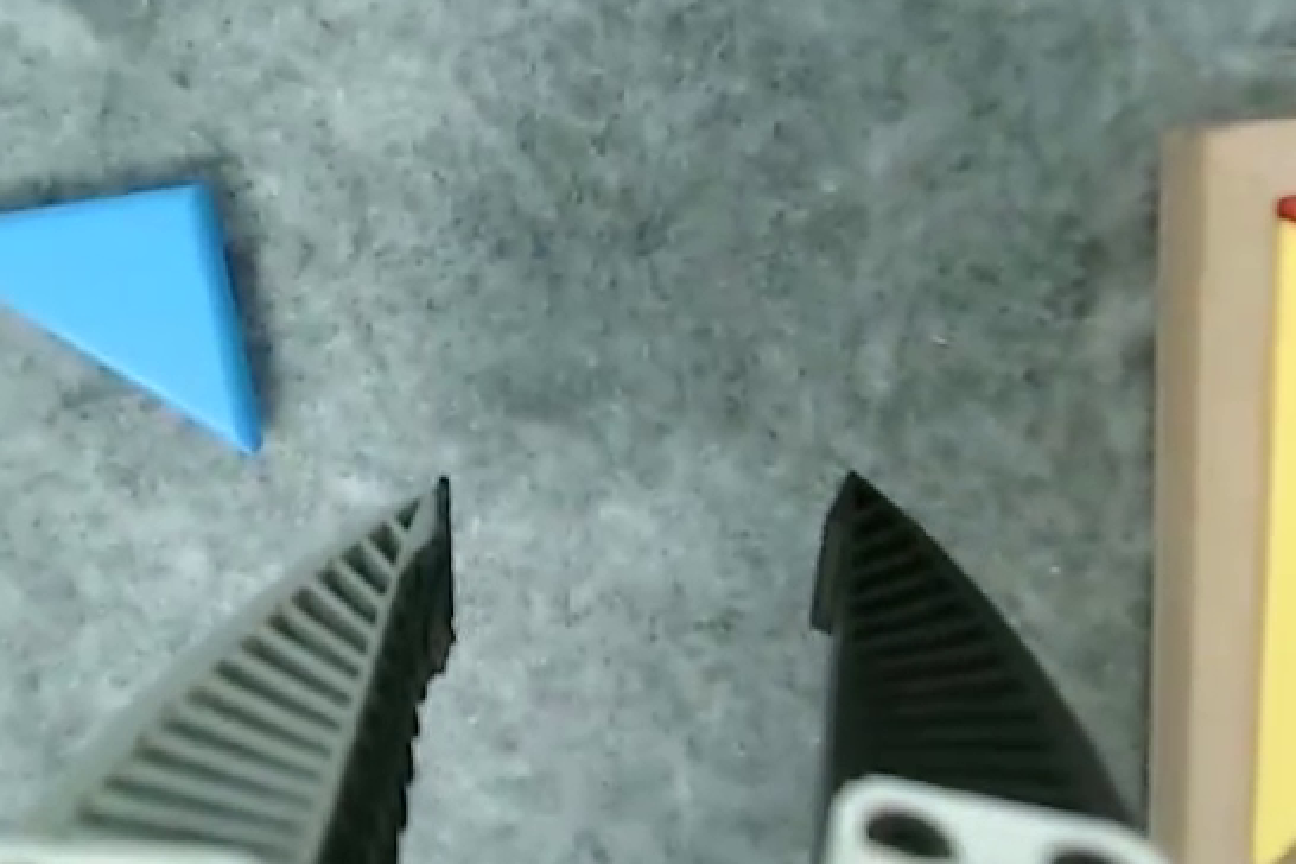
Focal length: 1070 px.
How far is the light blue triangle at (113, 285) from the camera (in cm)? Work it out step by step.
True size ≈ 2.3 cm
Endpoints: (77, 347), (173, 186)
Size in pixels = √((173 − 77)² + (347 − 186)²) = 187 px
Distance = focal length × true size / size in pixels = 1070 × 2.3 / 187 = 13.2 cm
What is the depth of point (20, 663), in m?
0.144
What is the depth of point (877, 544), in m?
0.109
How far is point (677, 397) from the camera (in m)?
0.137
